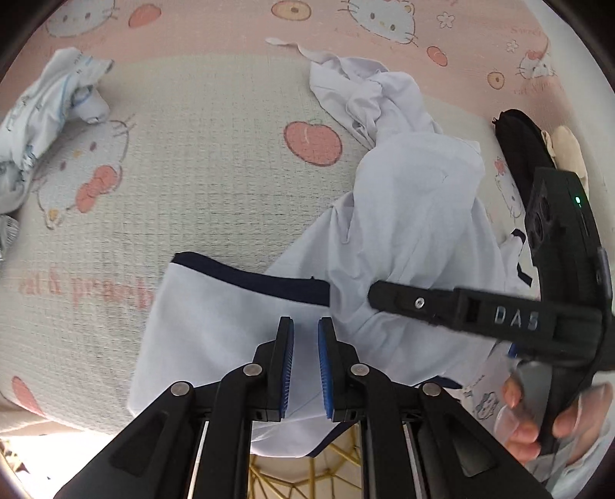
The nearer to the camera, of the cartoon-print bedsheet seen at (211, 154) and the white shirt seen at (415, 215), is the white shirt.
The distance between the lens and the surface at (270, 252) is 193 mm.
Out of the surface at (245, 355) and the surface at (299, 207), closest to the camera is the surface at (245, 355).
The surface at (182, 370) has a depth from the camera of 125 mm.
